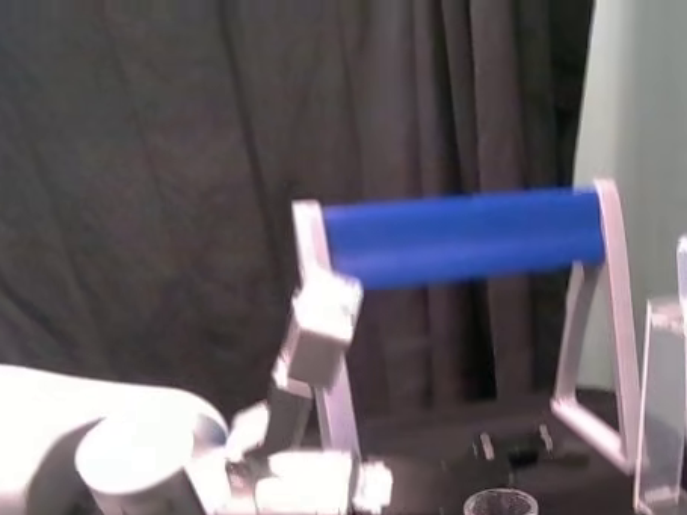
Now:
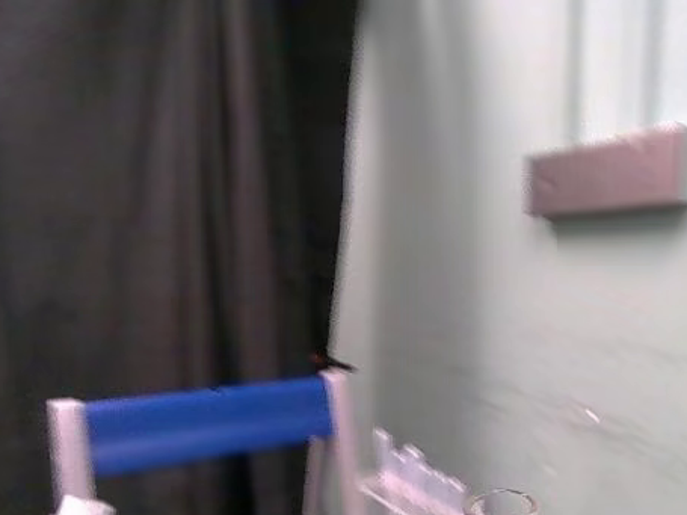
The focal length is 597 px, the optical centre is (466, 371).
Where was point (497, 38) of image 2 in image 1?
out of view
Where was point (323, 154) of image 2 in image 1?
out of view
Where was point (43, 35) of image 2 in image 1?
out of view
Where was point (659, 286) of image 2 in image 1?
out of view
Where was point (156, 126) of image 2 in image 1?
out of view
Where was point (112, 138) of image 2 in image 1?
out of view
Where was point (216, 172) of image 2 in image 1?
out of view
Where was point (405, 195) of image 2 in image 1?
out of view
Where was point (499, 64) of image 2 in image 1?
out of view
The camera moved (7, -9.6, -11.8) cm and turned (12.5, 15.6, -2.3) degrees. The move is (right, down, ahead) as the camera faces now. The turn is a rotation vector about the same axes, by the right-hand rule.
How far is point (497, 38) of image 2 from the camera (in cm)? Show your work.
Match in image 1: out of view, so can't triangulate
Depth by eye: about 112.0 cm
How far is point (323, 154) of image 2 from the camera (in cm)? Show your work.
Match in image 1: out of view, so can't triangulate
Depth by eye: about 116.9 cm
